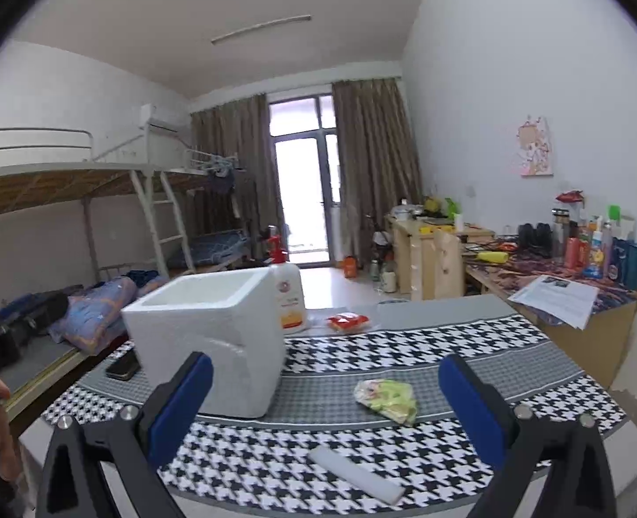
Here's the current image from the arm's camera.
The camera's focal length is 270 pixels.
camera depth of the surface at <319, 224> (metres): 4.03
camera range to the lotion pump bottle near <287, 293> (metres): 0.52
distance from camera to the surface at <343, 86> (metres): 3.36
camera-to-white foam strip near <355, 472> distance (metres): 0.20
